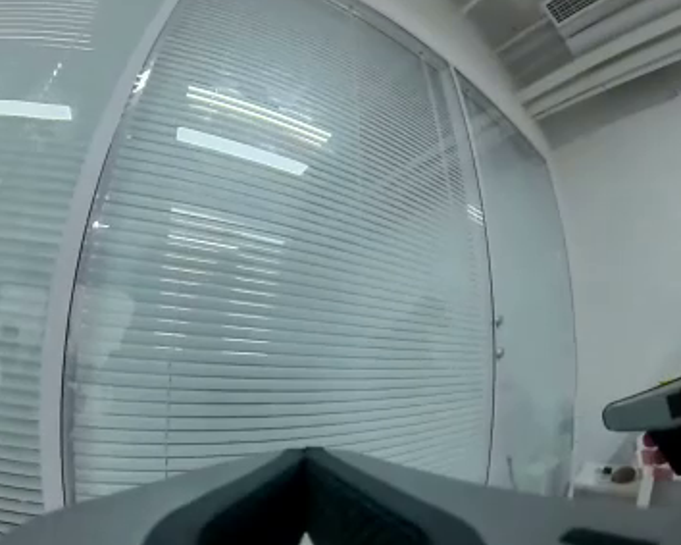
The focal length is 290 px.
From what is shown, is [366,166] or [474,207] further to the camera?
[474,207]

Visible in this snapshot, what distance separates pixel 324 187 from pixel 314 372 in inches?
14.85

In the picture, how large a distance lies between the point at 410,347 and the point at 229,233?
0.46 metres

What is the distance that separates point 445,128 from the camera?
95.6 centimetres

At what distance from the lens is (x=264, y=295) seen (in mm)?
490

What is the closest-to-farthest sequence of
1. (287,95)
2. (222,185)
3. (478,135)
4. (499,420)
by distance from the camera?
(222,185), (287,95), (499,420), (478,135)

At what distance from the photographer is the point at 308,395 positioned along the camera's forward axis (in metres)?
0.50

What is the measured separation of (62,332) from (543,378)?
1.48 m

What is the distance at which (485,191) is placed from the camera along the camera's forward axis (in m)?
1.00

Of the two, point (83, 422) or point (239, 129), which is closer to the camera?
point (83, 422)

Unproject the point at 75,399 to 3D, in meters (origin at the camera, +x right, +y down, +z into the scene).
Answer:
(-0.378, 0.175, 0.289)

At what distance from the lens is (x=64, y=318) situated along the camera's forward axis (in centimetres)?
29.6

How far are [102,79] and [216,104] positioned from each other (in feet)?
0.73

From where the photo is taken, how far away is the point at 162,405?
14.20 inches

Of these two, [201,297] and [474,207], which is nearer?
[201,297]

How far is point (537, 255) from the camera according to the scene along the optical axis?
3.857 ft

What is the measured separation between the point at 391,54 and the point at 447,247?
69.0cm

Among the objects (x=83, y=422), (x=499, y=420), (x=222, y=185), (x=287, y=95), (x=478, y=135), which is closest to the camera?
(x=83, y=422)

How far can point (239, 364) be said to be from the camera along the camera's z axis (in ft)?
1.45

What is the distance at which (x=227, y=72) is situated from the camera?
0.54 meters

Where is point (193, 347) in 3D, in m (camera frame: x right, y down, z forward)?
(-0.230, 0.115, 0.406)

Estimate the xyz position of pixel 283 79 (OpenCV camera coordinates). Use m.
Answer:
(-0.120, -0.454, 0.619)

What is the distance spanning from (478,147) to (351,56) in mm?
577
